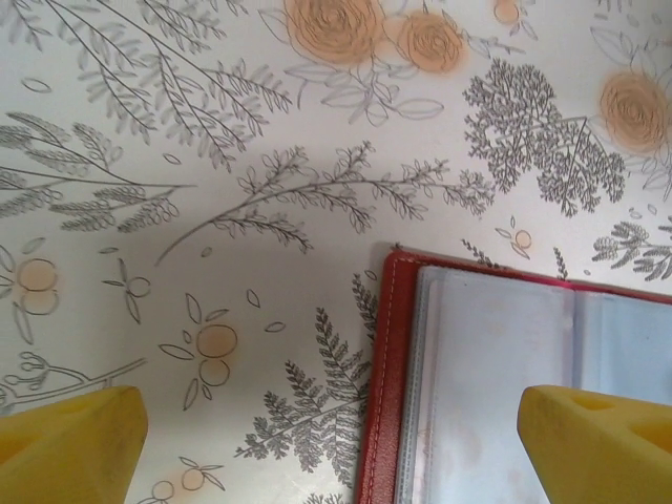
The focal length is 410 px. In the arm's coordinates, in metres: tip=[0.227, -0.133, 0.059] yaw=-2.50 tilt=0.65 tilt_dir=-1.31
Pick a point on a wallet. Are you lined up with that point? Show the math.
Wallet: pixel (469, 333)
Spot straight below the gripper: (307, 372)
Error right in the picture ≈ 0.063 m
Error up in the picture ≈ 0.012 m
Picture right, in the arm's axes = (cos(yaw), sin(yaw)) = (cos(-2.50), sin(-2.50)) = (-0.801, -0.598)
Picture up, in the arm's axes = (-sin(yaw), cos(yaw)) = (0.598, -0.801)
Move = error right × picture right + error up × picture up = 0.063 × (-0.801, -0.598) + 0.012 × (0.598, -0.801) = (-0.043, -0.047) m
Goal = tip + move = (0.227, -0.133) + (-0.043, -0.047) = (0.184, -0.180) m
Distance to move = √((-0.043)² + (-0.047)²) = 0.064 m
Lined up (within 0.02 m)? 0.064 ≥ 0.02, so no
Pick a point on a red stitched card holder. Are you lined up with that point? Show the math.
Red stitched card holder: pixel (402, 267)
Spot straight below the gripper: (307, 372)
Error right in the picture ≈ 0.035 m
Error up in the picture ≈ 0.037 m
Picture right, in the arm's axes = (cos(yaw), sin(yaw)) = (cos(-2.50), sin(-2.50)) = (-0.801, -0.598)
Picture up, in the arm's axes = (-sin(yaw), cos(yaw)) = (0.598, -0.801)
Move = error right × picture right + error up × picture up = 0.035 × (-0.801, -0.598) + 0.037 × (0.598, -0.801) = (-0.006, -0.051) m
Goal = tip + move = (0.227, -0.133) + (-0.006, -0.051) = (0.221, -0.184) m
Distance to move = √((-0.006)² + (-0.051)²) = 0.051 m
Lined up (within 0.02 m)? 0.051 ≥ 0.02, so no
